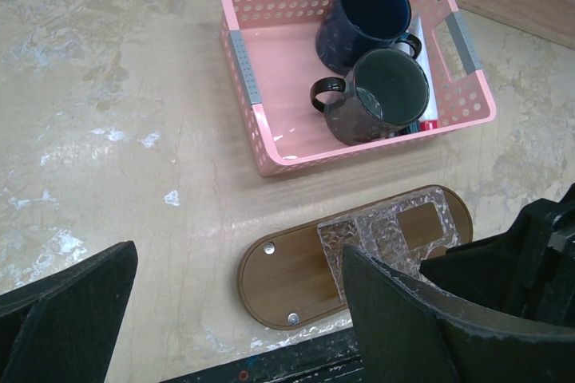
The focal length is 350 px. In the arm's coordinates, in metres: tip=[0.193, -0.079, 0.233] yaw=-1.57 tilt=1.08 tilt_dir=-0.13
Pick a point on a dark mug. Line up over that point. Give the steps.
Dark mug: at (343, 32)
Going straight down, the gripper lands at: (198, 263)
Error right in the image: about 0.147 m
Error up in the image: about 0.255 m
Image right, in the arm's axes = (cos(yaw), sin(yaw)) = (cos(-1.57), sin(-1.57)) = (0.001, -1.000)
Image up, in the arm's axes = (-sin(yaw), cos(yaw)) = (1.000, 0.001)
Move = error right * image right + error up * image up = 0.147 * (0.001, -1.000) + 0.255 * (1.000, 0.001) = (0.255, -0.147) m
Target = tip + move = (0.193, -0.079) + (0.255, -0.147) = (0.448, -0.226) m
Length of the move = sqrt(0.255^2 + (-0.147)^2) = 0.294 m
Already lined up (within 0.02 m)? 0.294 >= 0.02, so no
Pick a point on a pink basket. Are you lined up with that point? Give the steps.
Pink basket: at (271, 27)
Going straight down, the gripper lands at: (198, 263)
Error right in the image: about 0.080 m
Error up in the image: about 0.299 m
Image right, in the arm's axes = (cos(yaw), sin(yaw)) = (cos(-1.57), sin(-1.57)) = (0.001, -1.000)
Image up, in the arm's axes = (-sin(yaw), cos(yaw)) = (1.000, 0.001)
Move = error right * image right + error up * image up = 0.080 * (0.001, -1.000) + 0.299 * (1.000, 0.001) = (0.299, -0.080) m
Target = tip + move = (0.193, -0.079) + (0.299, -0.080) = (0.492, -0.159) m
Length of the move = sqrt(0.299^2 + (-0.080)^2) = 0.310 m
Lined up (within 0.02 m)? 0.310 >= 0.02, so no
